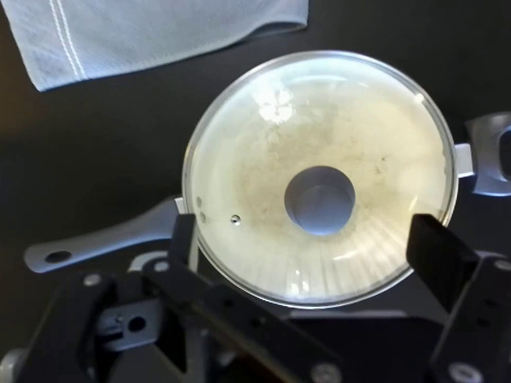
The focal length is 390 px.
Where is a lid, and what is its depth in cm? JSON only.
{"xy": [310, 216], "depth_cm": 36.1}
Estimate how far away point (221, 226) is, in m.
0.46
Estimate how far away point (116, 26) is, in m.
0.45
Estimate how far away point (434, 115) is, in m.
0.37
